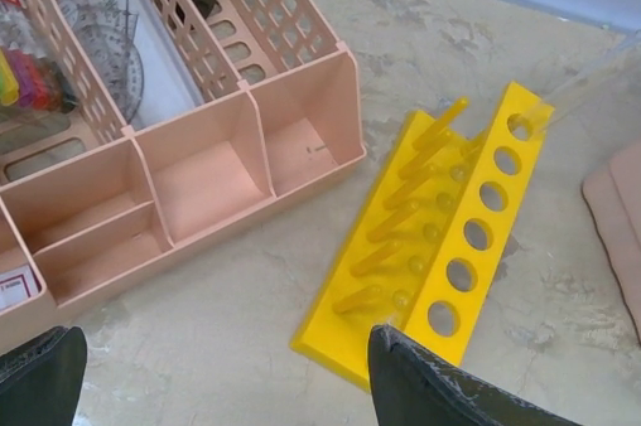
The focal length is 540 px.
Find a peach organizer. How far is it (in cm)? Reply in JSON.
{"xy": [153, 197], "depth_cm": 33.0}
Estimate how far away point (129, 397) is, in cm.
35.3
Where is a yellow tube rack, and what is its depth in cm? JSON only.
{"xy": [410, 276], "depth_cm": 35.3}
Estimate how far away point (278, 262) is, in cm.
40.4
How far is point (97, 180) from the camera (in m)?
0.34
